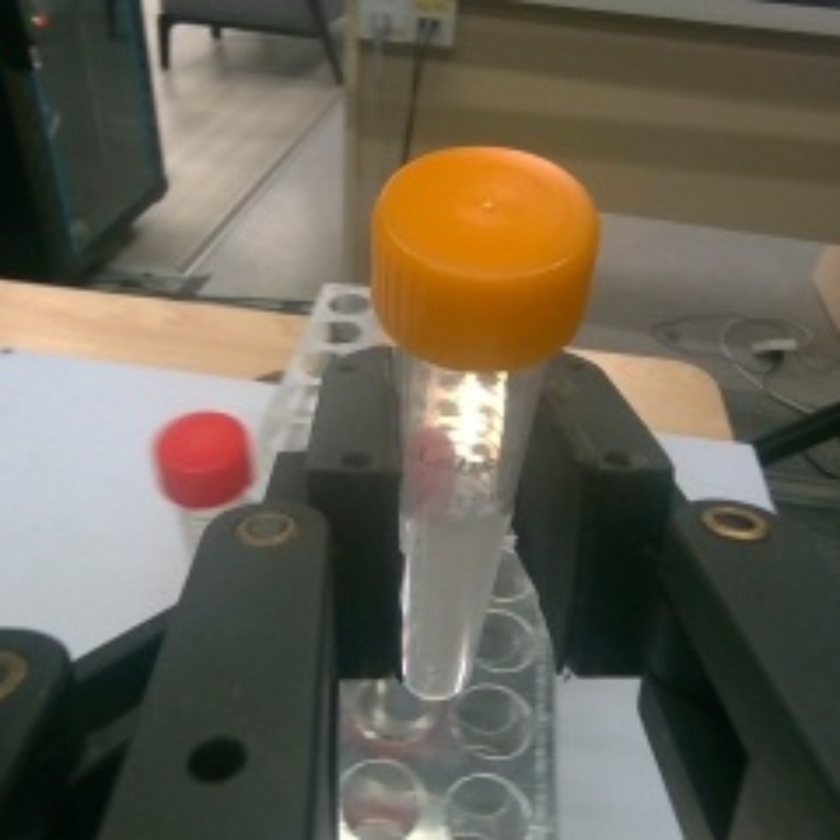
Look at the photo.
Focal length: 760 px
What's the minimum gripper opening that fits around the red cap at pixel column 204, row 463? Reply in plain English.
Around 0.020 metres, I'd say.
